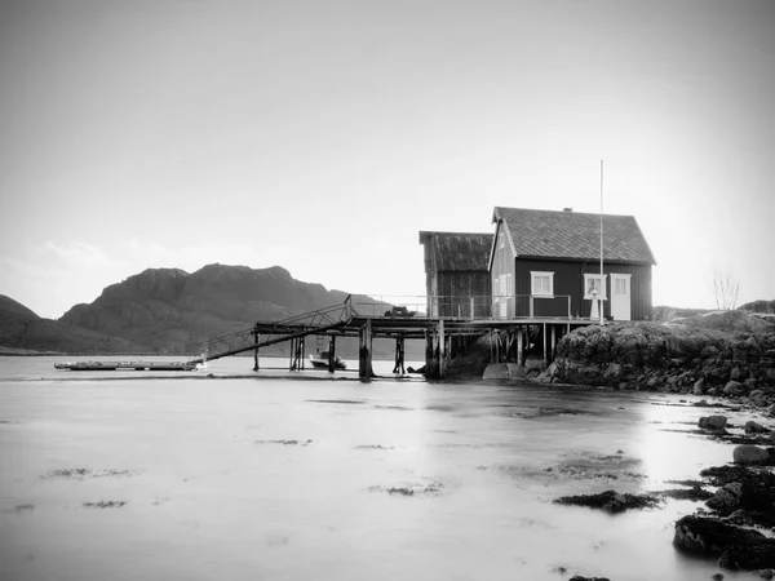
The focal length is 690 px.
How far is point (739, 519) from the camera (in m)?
8.86
